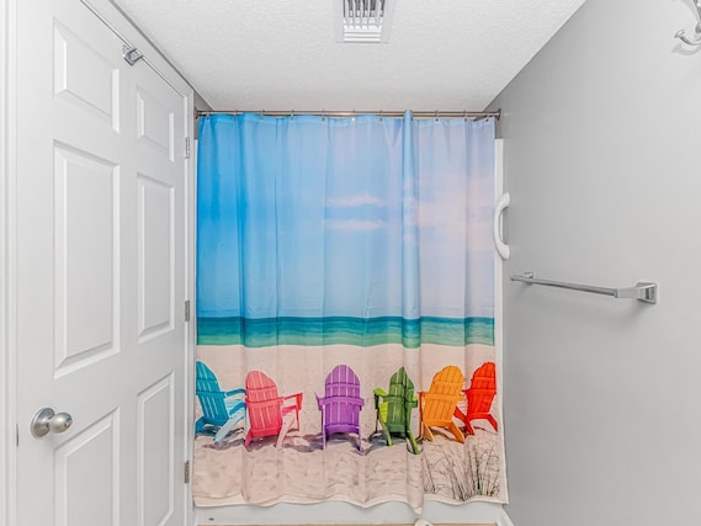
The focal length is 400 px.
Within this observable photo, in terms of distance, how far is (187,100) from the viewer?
1.94 meters

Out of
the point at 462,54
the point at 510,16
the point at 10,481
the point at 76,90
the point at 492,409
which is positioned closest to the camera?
the point at 10,481

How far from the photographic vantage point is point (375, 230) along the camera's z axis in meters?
2.10

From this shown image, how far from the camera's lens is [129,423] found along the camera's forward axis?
146 cm

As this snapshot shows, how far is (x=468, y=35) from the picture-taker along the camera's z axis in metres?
1.49

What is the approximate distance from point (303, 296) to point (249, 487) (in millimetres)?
1016

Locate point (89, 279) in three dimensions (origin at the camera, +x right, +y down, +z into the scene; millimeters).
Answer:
(-790, 49, 1226)

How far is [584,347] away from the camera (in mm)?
1313

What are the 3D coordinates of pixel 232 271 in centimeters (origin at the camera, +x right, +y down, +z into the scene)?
(-61, 5, 207)

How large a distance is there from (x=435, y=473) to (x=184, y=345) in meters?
1.43

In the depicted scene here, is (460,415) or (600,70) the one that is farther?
(460,415)

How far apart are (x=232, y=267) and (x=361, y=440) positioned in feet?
3.64

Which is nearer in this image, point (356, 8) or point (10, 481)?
point (10, 481)

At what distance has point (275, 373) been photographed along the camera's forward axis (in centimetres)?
210

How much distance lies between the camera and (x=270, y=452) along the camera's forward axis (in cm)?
209

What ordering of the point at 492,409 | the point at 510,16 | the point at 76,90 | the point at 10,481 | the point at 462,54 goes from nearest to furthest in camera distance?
the point at 10,481 < the point at 76,90 < the point at 510,16 < the point at 462,54 < the point at 492,409

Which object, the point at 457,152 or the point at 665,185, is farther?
the point at 457,152

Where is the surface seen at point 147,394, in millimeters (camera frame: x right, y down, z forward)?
(-798, 519, 1590)

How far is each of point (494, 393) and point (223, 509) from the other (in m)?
1.52

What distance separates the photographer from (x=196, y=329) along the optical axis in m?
2.08

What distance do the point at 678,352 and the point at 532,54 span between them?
1.27 meters

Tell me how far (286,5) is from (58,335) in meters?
1.22

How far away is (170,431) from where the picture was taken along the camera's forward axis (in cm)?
181
